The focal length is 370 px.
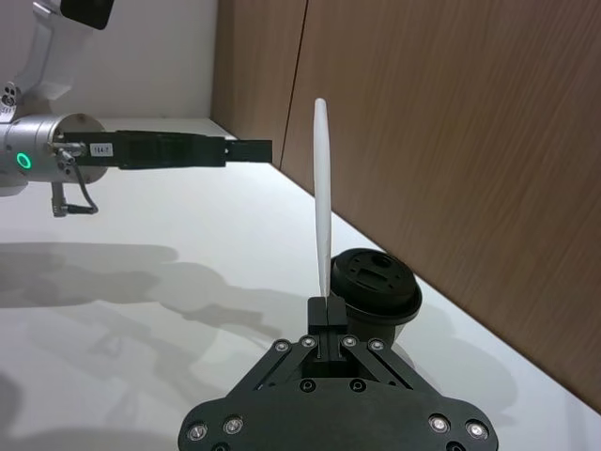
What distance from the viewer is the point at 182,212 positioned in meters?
0.540

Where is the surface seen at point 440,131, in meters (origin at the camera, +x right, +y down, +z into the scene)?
(0.170, -0.116, 0.450)

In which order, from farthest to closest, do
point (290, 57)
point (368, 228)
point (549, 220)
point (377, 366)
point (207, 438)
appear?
point (290, 57) → point (368, 228) → point (549, 220) → point (377, 366) → point (207, 438)

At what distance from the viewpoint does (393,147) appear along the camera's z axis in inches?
20.21

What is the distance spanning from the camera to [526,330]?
16.14 inches

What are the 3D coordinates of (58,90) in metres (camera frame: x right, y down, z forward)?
(-0.204, -0.113, 0.306)

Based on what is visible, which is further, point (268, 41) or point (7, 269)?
point (268, 41)

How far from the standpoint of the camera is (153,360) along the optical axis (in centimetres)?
32.8

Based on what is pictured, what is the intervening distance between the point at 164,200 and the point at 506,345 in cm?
50.1

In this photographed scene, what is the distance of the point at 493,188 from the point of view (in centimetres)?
41.0

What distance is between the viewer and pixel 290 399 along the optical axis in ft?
0.388

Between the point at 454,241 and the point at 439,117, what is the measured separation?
15.5 centimetres

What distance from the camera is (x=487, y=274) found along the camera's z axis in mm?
435

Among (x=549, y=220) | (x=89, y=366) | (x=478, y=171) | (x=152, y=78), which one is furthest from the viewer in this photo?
(x=152, y=78)

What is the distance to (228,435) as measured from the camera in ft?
0.347

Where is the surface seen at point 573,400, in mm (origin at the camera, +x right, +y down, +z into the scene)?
(275, 177, 371)

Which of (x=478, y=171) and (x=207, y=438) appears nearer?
(x=207, y=438)

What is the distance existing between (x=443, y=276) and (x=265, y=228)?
258 millimetres

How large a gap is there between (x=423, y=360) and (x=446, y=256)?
0.494 ft

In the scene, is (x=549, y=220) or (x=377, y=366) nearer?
(x=377, y=366)

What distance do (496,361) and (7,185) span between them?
0.511 metres

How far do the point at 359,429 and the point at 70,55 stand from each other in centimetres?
33.7

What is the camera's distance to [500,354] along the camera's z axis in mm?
410
